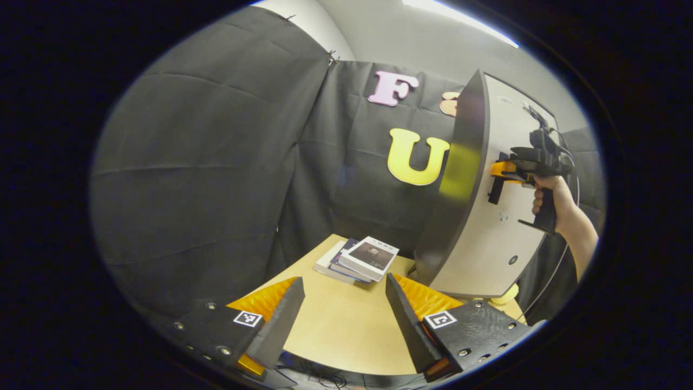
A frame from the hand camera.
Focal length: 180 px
* **the wooden table at (335, 325) depth:** 0.360 metres.
* **the pale cabinet door at (487, 233) z-depth:** 0.339 metres.
* **the spot at pixel (418, 266) / the pale cabinet door at (487, 233) distance:** 0.312 metres.
* **depth to the spot at pixel (354, 218):** 0.929 metres.
* **which farther the spot at pixel (418, 266) or the spot at pixel (361, 210):** The spot at pixel (361, 210).
